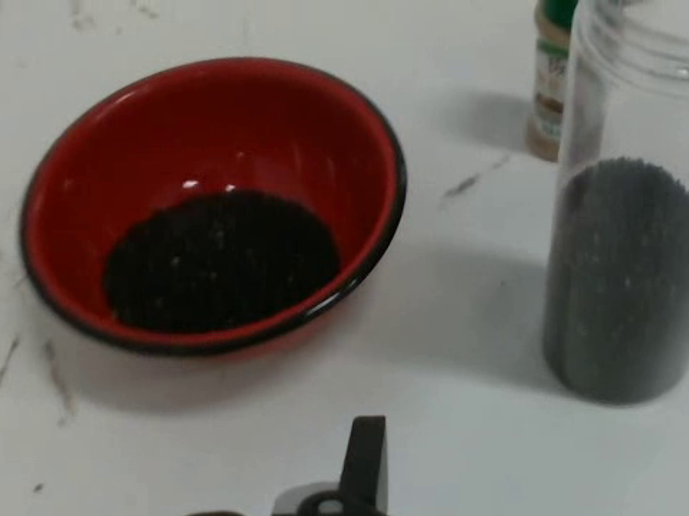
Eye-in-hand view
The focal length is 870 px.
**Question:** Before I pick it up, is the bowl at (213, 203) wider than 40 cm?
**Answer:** No

